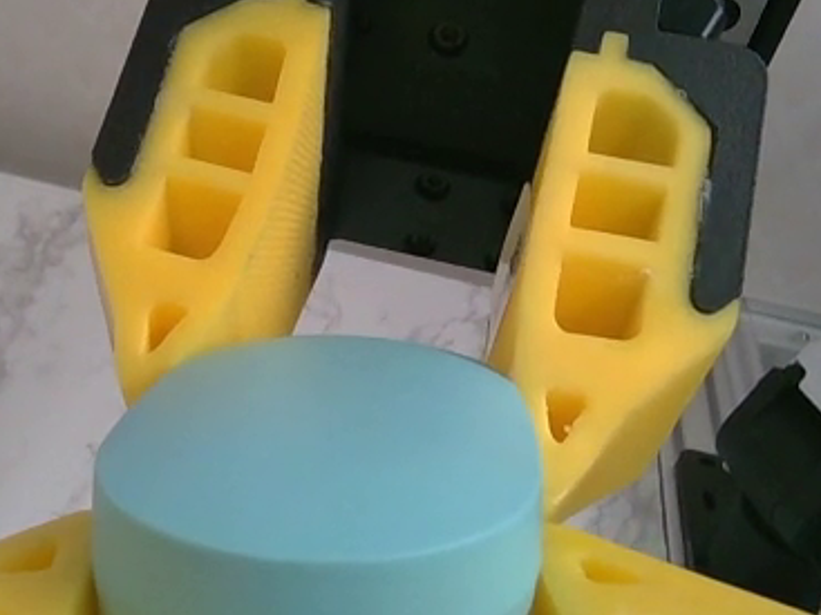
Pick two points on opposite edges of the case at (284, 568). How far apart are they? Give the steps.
Actual size ~ 3.5 cm
Edge pixels: (95, 568), (538, 568)
Size in the image = 538 - 95 = 443 px
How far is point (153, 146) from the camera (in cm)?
11.3
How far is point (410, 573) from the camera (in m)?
0.060
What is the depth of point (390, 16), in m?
0.145
